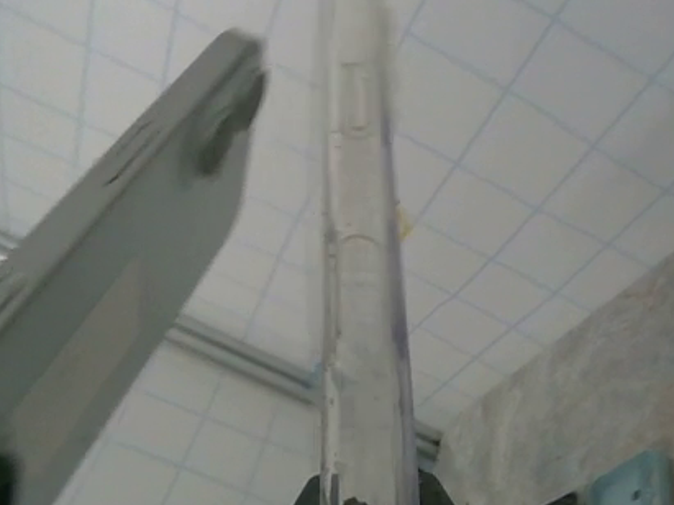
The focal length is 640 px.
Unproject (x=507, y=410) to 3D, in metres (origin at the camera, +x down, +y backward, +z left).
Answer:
(0.167, -0.664, -0.180)

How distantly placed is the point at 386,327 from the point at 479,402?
690 mm

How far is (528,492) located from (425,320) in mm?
213

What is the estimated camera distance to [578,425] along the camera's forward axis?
527 millimetres

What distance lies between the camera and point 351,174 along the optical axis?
11.0 centimetres

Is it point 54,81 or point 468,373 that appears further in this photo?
point 468,373

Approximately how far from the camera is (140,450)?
737 millimetres

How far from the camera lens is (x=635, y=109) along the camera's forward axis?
1.504ft

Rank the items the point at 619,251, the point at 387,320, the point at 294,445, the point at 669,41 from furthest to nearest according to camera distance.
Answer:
the point at 294,445 > the point at 619,251 > the point at 669,41 > the point at 387,320

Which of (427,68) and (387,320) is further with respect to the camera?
(427,68)

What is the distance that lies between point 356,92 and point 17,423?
3.35 inches

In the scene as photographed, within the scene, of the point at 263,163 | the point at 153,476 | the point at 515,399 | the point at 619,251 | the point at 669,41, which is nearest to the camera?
the point at 669,41

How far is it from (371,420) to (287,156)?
517mm

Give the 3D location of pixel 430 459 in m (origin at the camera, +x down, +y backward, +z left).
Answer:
(0.274, -0.833, -0.123)

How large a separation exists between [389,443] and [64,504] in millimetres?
707

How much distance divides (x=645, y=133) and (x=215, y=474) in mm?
582

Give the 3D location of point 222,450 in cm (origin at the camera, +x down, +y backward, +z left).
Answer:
(23.8, -76.9, 13.8)

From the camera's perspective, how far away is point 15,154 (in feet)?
2.264

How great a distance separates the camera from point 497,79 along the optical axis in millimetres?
476

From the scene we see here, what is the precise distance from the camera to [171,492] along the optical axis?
0.721m

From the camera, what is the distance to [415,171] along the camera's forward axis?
21.97 inches

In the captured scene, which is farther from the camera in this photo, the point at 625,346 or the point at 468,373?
the point at 468,373

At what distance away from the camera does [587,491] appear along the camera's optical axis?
460 mm
